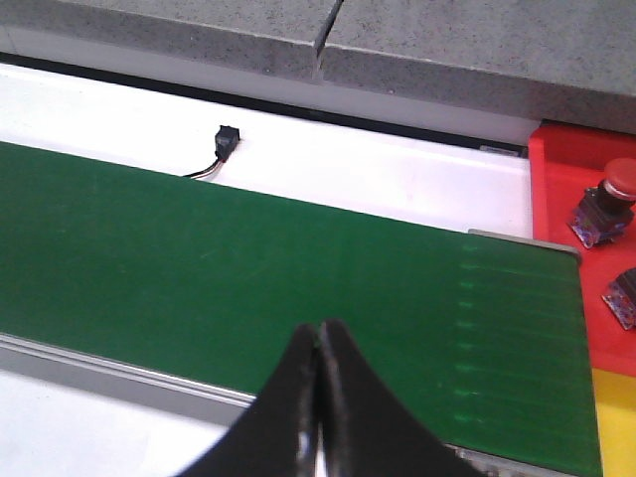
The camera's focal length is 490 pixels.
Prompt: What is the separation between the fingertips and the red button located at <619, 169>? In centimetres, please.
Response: 36.3 centimetres

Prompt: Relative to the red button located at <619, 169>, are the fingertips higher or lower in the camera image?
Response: lower

